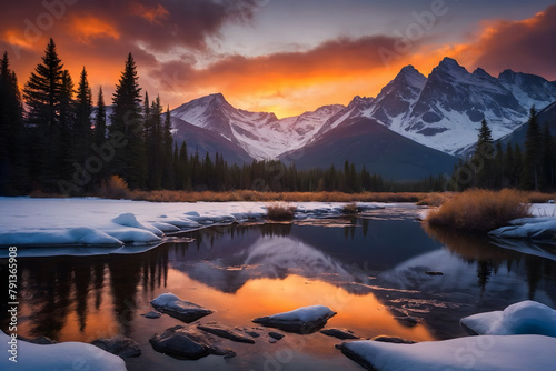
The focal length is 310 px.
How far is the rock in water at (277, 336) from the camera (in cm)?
573.0
